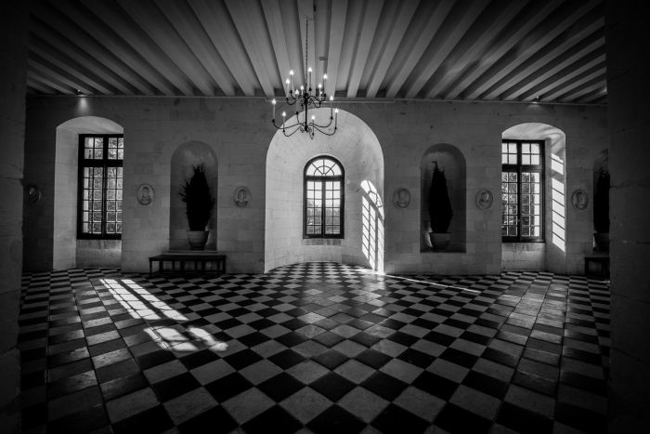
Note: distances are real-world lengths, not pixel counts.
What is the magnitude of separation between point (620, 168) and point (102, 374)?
369cm

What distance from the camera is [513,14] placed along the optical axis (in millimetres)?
3383

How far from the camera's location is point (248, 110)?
5.93 metres

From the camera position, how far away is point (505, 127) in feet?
20.0

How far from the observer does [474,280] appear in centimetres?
541

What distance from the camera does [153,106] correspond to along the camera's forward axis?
5957 mm

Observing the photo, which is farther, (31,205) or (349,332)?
(31,205)

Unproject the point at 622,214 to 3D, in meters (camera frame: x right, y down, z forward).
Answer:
(1.56, -0.01, 1.38)

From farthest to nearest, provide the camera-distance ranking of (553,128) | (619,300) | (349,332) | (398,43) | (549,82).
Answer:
(553,128) → (549,82) → (398,43) → (349,332) → (619,300)

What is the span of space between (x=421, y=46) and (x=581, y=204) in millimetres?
5423

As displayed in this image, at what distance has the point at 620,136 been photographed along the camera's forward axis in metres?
1.40

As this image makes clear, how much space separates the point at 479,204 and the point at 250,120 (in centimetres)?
553

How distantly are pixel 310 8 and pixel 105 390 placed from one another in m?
4.37

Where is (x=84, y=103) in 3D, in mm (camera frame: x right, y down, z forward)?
(-5476, -2574, 5992)

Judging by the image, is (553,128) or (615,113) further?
(553,128)

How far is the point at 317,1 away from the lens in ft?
10.8

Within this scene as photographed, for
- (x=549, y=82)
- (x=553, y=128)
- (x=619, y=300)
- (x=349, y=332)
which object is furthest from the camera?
(x=553, y=128)

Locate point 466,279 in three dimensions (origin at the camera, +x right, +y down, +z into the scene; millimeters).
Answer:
(2950, 1296, 5492)

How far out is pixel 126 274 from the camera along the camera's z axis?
18.7 ft

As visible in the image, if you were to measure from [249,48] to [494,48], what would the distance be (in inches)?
152

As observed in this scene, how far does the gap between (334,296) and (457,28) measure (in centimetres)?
426

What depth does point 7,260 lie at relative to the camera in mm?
1285

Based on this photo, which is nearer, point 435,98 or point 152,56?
point 152,56
